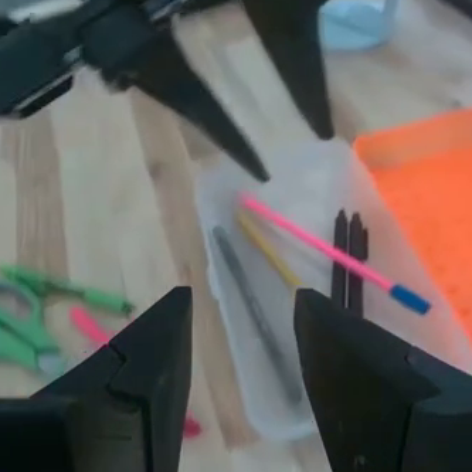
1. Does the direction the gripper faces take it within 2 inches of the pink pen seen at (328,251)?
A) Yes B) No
B
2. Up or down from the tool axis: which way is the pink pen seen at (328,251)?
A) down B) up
A
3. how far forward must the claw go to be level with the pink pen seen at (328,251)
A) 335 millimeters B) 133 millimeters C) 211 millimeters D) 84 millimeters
C
